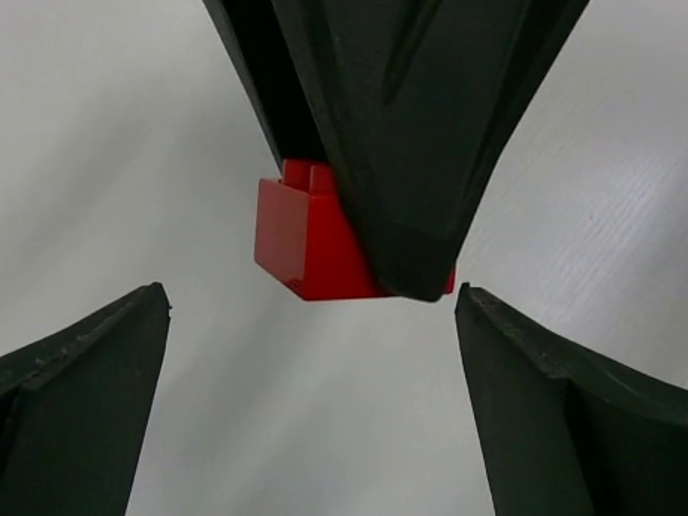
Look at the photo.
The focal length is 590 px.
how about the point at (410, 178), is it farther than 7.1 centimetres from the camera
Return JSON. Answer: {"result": true}
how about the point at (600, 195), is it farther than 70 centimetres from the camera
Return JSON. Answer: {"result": false}
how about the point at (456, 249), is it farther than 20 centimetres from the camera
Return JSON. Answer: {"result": false}
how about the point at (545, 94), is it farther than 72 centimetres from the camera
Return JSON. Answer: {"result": false}
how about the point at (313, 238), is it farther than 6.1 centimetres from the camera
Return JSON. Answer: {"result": true}
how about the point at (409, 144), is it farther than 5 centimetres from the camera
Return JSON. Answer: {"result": true}
